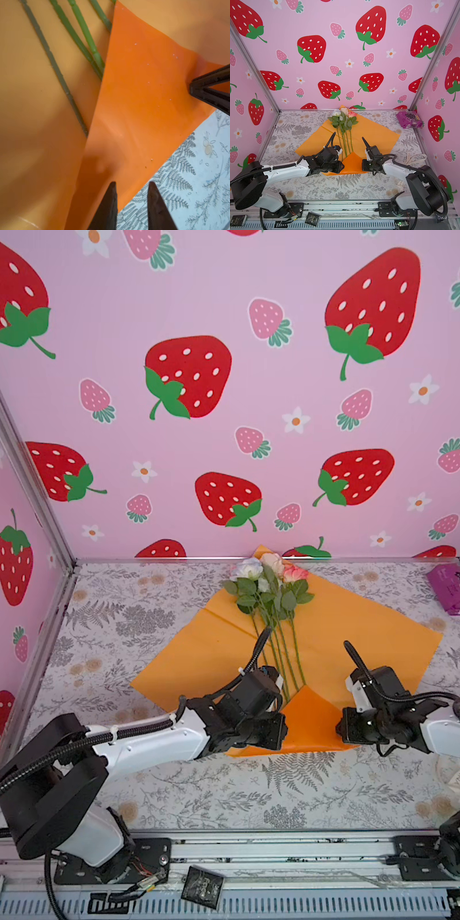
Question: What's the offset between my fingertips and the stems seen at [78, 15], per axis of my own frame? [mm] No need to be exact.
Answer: 45 mm to the left / 90 mm up / 89 mm forward

